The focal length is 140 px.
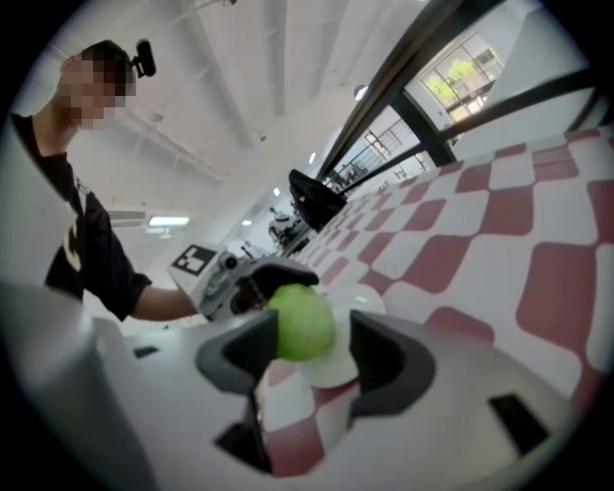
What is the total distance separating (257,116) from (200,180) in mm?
2373

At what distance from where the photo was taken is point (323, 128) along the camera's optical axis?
164.52 inches

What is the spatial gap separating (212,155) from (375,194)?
4.231 m

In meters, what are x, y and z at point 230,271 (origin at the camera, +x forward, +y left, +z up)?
(0.194, 0.116, -0.043)

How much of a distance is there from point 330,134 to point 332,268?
217.45 inches

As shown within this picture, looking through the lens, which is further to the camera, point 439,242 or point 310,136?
point 310,136

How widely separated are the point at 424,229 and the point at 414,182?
219mm

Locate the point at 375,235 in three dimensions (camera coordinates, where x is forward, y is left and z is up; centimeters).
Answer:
(31.2, -14.9, 1.6)

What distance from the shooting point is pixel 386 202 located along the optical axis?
39.0cm

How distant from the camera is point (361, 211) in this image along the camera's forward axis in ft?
1.697

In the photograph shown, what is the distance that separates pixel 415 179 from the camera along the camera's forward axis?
0.332 m

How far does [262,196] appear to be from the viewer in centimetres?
450.8

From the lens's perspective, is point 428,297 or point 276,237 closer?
point 428,297

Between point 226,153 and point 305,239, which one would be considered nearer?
point 305,239

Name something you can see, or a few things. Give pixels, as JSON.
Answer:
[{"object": "cabbage", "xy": [300, 323]}]

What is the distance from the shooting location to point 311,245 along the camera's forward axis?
73.6 cm

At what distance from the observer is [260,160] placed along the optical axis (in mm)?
4114

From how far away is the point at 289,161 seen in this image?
433.2 centimetres
